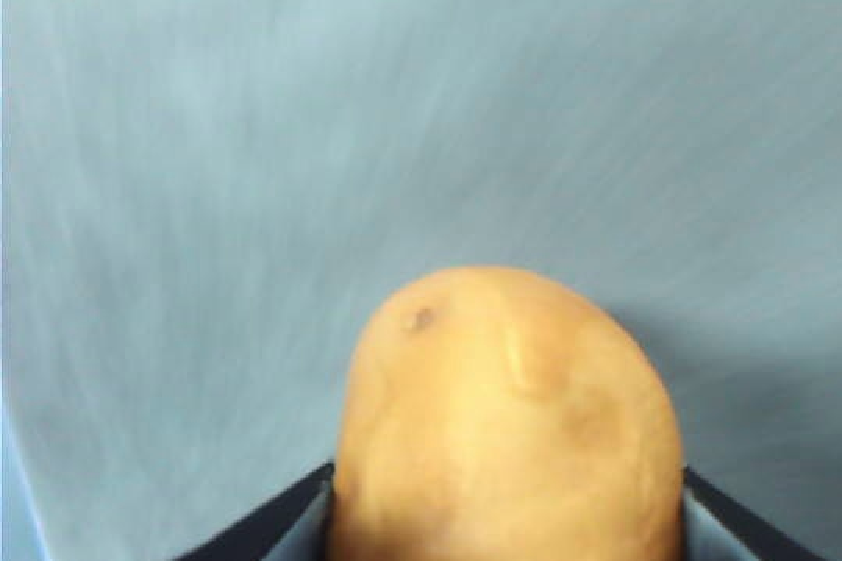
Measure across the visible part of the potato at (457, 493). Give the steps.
Real span ≈ 5.5 cm
Endpoints: (335, 492), (679, 495)
Span in the image = √((679 - 335)² + (495 - 492)²) = 344 px
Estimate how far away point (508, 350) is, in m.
0.104
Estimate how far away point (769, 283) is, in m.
0.193
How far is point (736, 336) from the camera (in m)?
0.192
